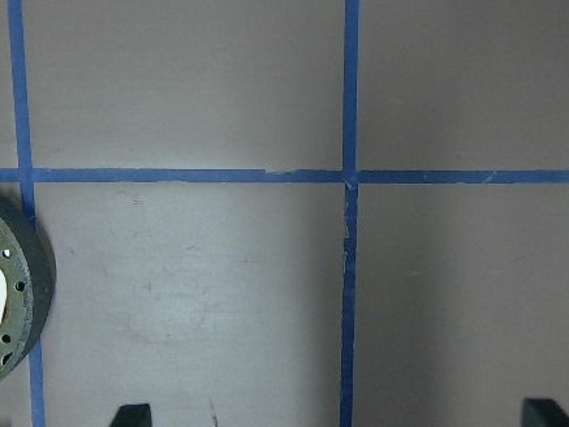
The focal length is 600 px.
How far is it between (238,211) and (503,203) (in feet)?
0.648

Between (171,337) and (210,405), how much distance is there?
0.205 ft

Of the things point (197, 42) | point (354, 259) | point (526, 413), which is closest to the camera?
point (526, 413)

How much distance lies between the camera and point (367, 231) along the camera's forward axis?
1.488 feet

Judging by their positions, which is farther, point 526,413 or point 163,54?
point 163,54

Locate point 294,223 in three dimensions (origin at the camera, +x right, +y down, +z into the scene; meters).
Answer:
(0.008, 0.007, 0.452)

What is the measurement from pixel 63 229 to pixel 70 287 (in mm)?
44

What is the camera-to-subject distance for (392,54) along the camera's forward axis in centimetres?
43.1

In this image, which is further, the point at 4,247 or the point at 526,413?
the point at 4,247

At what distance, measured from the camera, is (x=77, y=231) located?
0.452m

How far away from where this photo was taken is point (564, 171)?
17.59 inches

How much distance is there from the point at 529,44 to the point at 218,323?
1.011ft

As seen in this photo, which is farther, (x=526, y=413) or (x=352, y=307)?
(x=352, y=307)

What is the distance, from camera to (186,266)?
457 mm

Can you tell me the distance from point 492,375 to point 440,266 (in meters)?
0.098

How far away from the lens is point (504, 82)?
1.429 ft

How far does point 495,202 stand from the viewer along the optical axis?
0.451 m

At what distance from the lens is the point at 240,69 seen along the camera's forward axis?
433mm

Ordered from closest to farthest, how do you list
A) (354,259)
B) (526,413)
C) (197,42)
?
(526,413) → (197,42) → (354,259)

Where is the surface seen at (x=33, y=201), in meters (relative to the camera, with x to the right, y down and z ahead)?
(-0.186, -0.009, 0.448)

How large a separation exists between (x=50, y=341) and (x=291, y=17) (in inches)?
11.96

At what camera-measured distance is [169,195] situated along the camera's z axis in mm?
448

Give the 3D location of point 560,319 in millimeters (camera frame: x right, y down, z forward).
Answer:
(212, 82, 466)
